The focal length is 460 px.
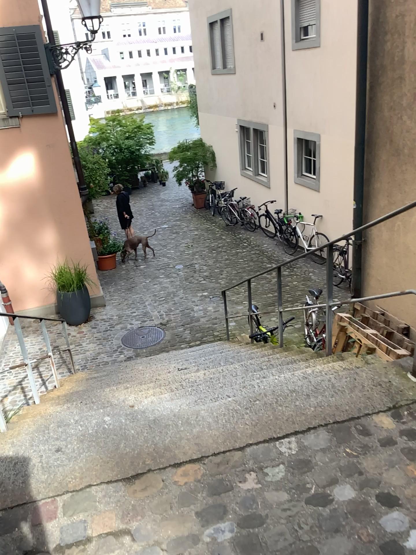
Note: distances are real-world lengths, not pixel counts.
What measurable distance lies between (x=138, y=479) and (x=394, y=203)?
11.5ft

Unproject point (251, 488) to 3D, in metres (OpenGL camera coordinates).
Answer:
(0.17, -0.83, -1.77)

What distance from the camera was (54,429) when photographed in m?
2.28

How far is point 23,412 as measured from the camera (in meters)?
3.10

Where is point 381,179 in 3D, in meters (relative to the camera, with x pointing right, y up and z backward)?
(1.76, 0.92, -4.64)

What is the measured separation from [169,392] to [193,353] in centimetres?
151

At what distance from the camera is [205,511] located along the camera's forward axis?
169 centimetres

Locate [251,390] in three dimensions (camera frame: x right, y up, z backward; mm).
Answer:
(228, -611, -2369)

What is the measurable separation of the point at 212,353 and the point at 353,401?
225 centimetres

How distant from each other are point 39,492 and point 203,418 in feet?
2.43

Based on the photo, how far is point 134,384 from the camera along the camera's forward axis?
12.2 feet

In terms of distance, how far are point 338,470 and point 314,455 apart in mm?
113

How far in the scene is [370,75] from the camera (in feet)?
14.7

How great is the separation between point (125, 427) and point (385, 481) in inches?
44.6

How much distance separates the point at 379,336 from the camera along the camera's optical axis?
4531 millimetres

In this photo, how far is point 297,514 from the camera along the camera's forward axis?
1645mm

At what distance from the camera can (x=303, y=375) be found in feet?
8.51

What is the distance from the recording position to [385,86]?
4289 mm
